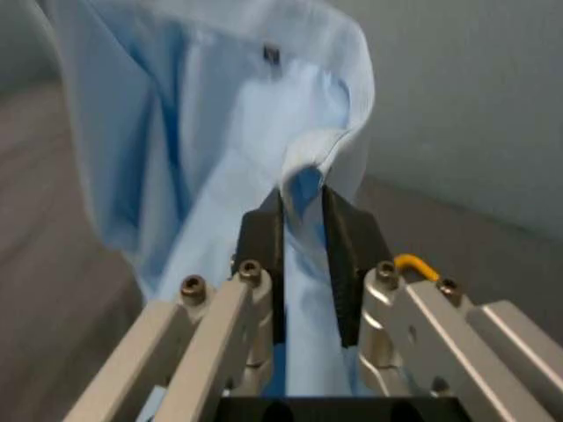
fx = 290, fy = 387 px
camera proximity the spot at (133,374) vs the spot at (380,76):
the spot at (133,374)
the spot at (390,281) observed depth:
8.9 centimeters
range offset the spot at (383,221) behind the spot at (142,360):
40.9 centimeters
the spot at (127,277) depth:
43.7 centimeters
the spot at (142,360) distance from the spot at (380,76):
49.7 centimeters
